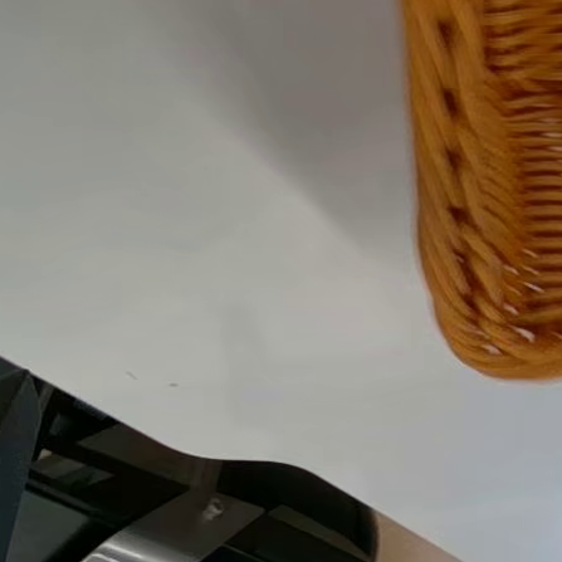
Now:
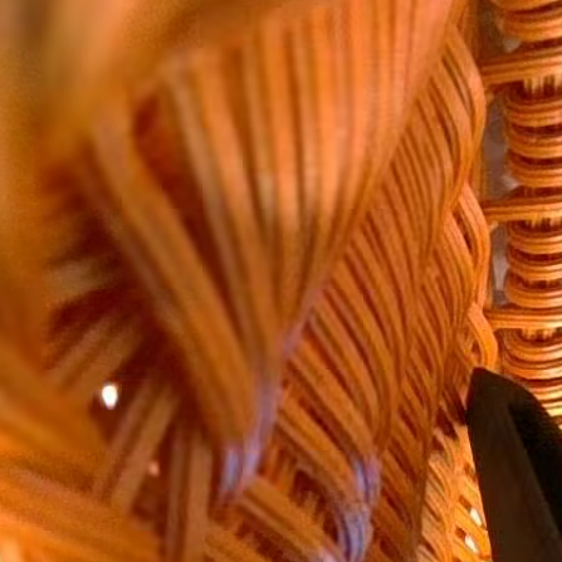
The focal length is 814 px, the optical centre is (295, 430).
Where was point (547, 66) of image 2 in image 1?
out of view
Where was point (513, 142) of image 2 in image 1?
out of view
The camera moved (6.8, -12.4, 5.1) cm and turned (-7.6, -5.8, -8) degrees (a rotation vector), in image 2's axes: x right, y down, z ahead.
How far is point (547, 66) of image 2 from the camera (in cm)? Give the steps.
In image 1: out of view, so can't triangulate
Depth by eye ≈ 11.0 cm
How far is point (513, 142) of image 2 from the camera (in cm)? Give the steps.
In image 1: out of view, so can't triangulate
Depth by eye ≈ 11.8 cm
